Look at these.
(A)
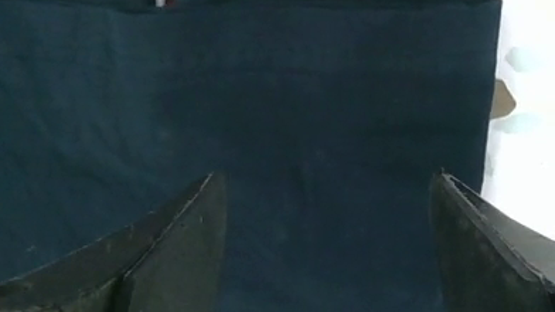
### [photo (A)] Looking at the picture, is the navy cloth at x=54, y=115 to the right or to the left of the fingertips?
Left

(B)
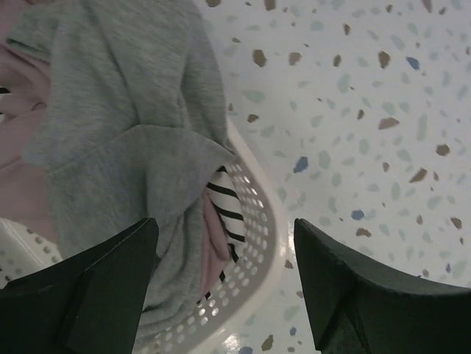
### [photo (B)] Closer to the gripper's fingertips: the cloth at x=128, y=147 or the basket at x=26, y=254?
The cloth

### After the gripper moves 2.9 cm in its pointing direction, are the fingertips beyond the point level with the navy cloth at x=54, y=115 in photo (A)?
No

